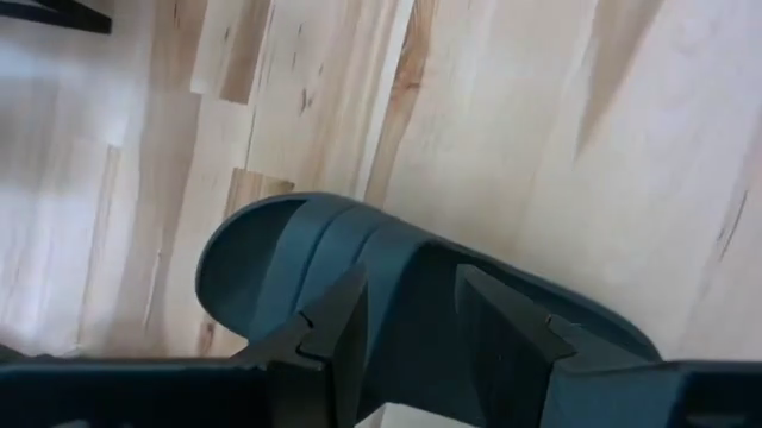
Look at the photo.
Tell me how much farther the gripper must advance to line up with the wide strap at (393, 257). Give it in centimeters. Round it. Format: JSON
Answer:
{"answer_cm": 5}
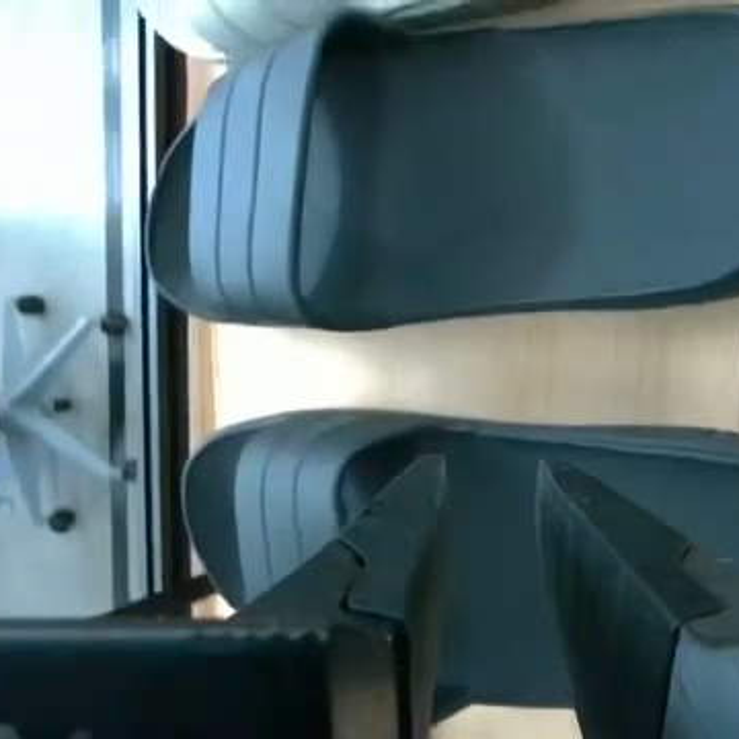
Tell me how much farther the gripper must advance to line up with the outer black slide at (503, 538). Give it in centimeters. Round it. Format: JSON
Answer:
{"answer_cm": 7}
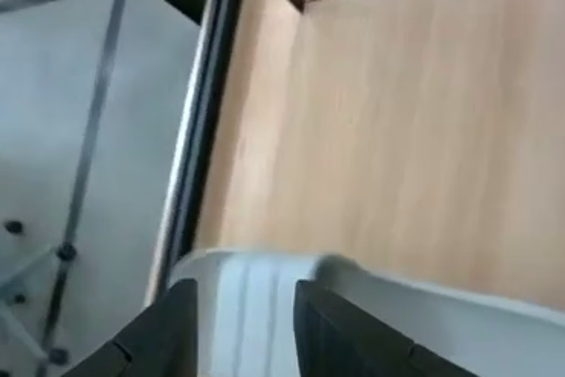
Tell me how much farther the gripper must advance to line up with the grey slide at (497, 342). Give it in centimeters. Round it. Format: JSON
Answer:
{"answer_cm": 10}
